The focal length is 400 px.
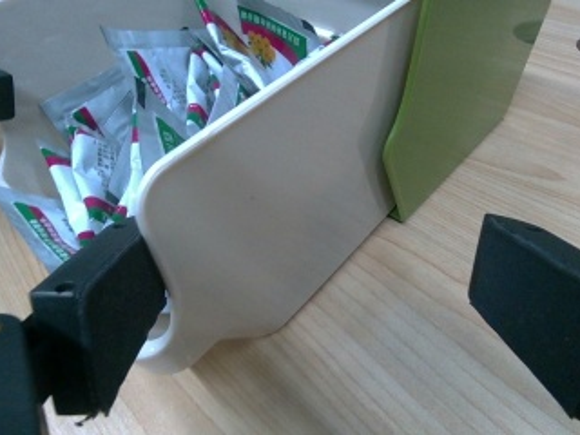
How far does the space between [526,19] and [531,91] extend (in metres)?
0.104

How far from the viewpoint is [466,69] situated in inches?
6.41

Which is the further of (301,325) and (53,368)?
(301,325)

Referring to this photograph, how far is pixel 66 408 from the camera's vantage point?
0.213 feet

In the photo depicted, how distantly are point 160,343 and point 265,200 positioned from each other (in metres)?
0.044

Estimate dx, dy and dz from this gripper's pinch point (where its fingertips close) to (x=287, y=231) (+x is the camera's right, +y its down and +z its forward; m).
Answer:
(-0.006, -0.002, 0.009)

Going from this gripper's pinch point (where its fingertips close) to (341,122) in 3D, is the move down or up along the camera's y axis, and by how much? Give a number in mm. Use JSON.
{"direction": "up", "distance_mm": 36}

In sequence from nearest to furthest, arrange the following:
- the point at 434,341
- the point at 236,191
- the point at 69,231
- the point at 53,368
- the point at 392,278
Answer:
the point at 53,368 → the point at 236,191 → the point at 69,231 → the point at 434,341 → the point at 392,278

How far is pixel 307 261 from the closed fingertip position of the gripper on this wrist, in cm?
4.6

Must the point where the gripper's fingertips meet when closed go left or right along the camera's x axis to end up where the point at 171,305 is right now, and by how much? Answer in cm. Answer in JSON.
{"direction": "left", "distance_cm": 3.3}

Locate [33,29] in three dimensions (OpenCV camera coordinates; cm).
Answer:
(-10.6, -7.7, 15.8)

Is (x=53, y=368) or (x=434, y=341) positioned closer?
(x=53, y=368)

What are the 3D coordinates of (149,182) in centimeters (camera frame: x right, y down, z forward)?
(-2.5, -0.6, 7.1)

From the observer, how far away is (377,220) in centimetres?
19.5

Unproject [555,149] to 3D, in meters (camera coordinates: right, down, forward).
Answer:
(0.157, -0.040, 0.237)

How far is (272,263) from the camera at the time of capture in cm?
12.6

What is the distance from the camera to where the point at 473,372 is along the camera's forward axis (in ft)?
0.511

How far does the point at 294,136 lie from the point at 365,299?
0.107 m

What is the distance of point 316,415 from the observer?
0.149m

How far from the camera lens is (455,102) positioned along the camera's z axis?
0.172 meters

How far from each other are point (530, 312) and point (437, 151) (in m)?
0.120

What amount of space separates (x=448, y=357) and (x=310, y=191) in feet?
0.314

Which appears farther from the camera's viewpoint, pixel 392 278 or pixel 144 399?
pixel 392 278

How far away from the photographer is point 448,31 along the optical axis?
13.2 cm

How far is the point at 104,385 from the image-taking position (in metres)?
0.066

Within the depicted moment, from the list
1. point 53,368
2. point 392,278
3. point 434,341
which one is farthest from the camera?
point 392,278

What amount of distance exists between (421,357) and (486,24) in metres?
0.135
